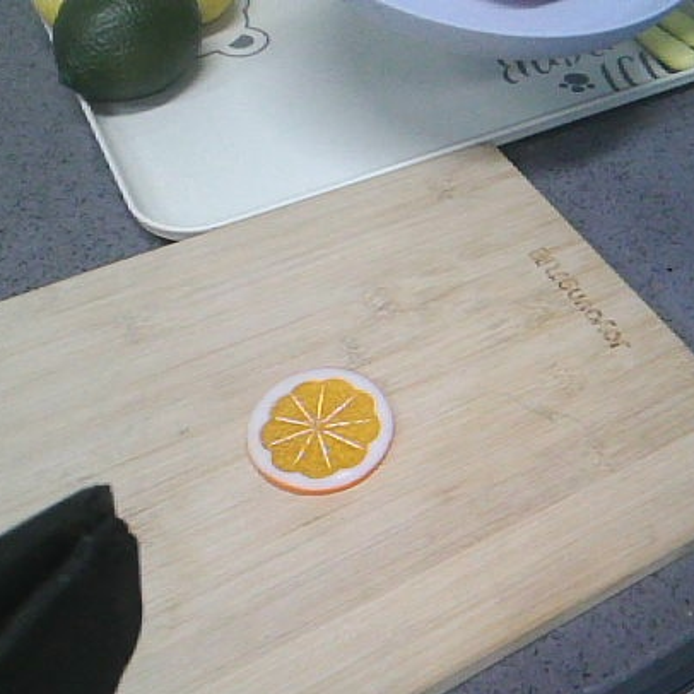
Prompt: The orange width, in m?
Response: 0.056

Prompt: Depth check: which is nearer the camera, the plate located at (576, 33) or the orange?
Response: orange

